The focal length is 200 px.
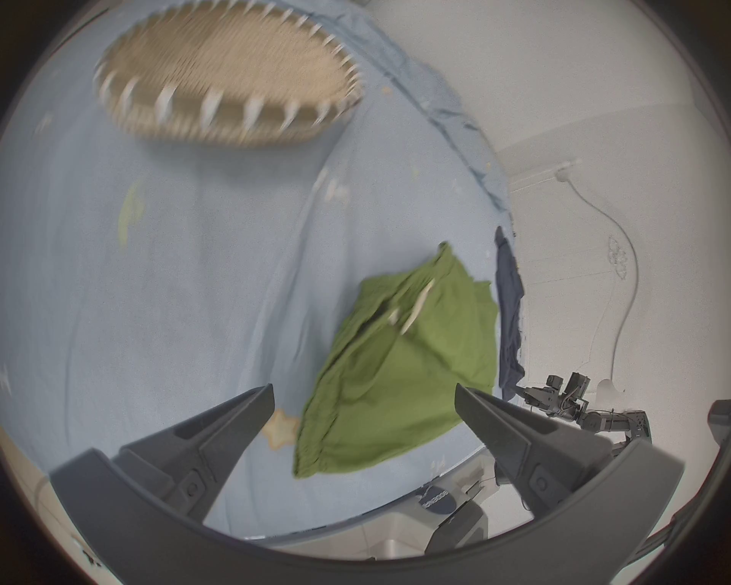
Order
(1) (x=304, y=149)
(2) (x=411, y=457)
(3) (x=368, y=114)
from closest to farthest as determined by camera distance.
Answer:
(1) (x=304, y=149)
(2) (x=411, y=457)
(3) (x=368, y=114)

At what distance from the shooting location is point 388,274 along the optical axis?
0.246 metres

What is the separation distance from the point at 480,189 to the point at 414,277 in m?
0.695

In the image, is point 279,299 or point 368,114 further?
point 368,114

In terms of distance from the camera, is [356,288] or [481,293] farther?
[481,293]

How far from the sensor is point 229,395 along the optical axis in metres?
0.120

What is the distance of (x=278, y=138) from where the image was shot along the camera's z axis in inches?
4.88

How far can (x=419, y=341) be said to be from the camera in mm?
228

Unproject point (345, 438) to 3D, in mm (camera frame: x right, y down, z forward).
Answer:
(-19, 143, 166)

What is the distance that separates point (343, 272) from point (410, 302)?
0.267ft

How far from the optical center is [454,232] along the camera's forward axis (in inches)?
15.67

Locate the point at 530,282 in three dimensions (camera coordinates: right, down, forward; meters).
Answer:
(0.869, -0.056, 0.854)

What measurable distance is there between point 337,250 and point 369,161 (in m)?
0.155

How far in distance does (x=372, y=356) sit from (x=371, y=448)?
0.105 meters

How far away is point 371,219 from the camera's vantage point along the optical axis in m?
0.237

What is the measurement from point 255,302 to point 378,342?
12.1 cm

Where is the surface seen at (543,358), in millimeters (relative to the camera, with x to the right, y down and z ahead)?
(835, 307, 701)

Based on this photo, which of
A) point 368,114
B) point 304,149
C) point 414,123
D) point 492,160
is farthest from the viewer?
point 492,160

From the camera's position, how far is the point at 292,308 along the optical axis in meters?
0.165

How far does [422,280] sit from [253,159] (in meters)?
0.215

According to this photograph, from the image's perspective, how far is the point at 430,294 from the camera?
22.7cm

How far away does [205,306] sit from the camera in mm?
120

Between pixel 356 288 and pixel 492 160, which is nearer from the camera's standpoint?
pixel 356 288
